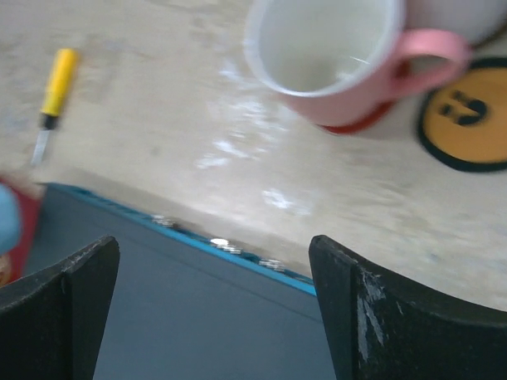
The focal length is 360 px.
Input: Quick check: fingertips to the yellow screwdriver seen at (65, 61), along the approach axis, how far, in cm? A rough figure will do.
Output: 32 cm in the pointing direction.
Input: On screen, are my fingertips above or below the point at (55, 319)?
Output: The fingertips appear above the point at (55, 319) in the photo.
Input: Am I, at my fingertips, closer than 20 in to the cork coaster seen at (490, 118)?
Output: Yes
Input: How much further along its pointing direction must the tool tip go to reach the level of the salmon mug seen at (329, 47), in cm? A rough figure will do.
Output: Something like 18 cm.
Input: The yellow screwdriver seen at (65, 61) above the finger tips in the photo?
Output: Yes.
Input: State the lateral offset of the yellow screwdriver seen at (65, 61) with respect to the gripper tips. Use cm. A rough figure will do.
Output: Roughly 18 cm left for the yellow screwdriver seen at (65, 61).
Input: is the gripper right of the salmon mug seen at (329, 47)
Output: No
